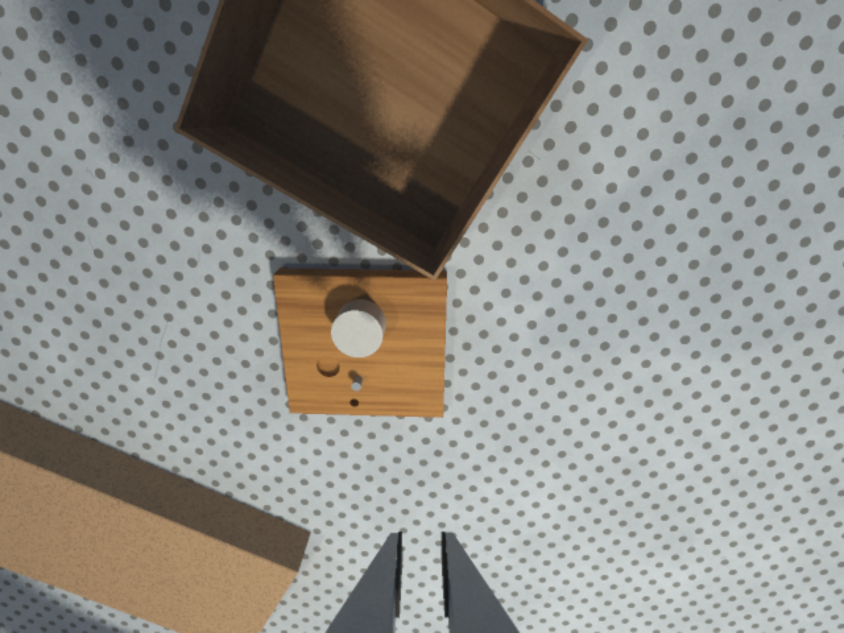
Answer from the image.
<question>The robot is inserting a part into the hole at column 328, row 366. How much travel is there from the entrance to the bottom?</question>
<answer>0.4 cm</answer>
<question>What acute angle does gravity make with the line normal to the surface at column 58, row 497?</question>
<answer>0°</answer>
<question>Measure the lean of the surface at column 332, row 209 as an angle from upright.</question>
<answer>1°</answer>
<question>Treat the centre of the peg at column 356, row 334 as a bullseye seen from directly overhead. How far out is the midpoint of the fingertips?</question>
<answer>5.4 cm</answer>
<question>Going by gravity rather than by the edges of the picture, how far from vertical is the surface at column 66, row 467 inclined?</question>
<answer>0°</answer>
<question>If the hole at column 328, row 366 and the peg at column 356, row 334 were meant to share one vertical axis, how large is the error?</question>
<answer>3.6 cm</answer>
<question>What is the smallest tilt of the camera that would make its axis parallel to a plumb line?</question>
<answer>23°</answer>
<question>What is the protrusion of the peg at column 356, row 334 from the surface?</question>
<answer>1.6 cm</answer>
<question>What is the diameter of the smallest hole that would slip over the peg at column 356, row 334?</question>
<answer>2.8 cm</answer>
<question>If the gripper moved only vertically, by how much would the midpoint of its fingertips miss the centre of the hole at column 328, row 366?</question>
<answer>6.1 cm</answer>
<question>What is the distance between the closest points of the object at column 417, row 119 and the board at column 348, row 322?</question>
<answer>1.1 cm</answer>
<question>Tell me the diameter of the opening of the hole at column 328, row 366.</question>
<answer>1.4 cm</answer>
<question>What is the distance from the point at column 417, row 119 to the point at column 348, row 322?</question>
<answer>10.8 cm</answer>
